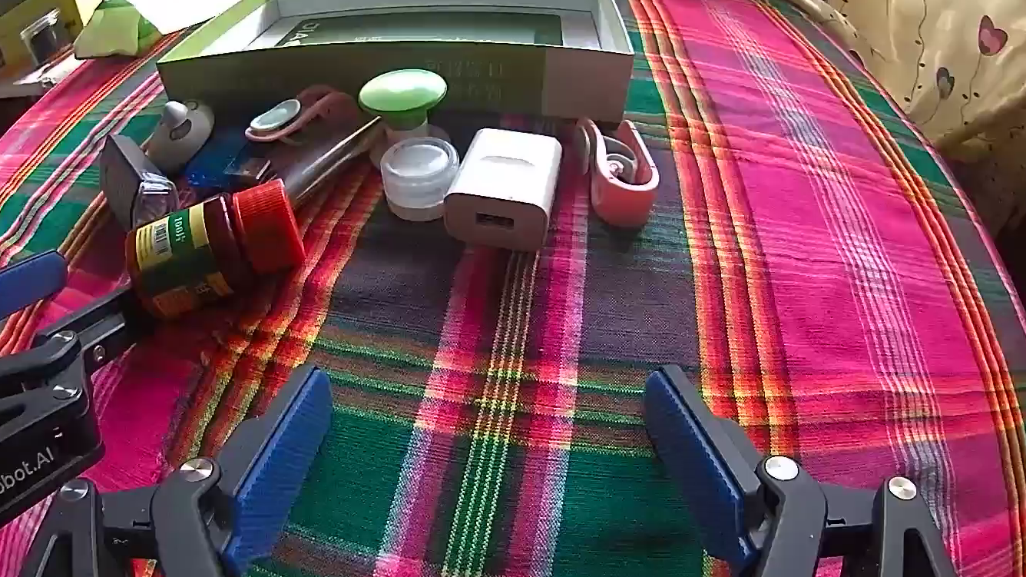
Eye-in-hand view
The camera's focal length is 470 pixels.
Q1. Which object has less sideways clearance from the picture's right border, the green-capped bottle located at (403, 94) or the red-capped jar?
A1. the green-capped bottle

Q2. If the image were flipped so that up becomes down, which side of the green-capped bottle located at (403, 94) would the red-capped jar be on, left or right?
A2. left

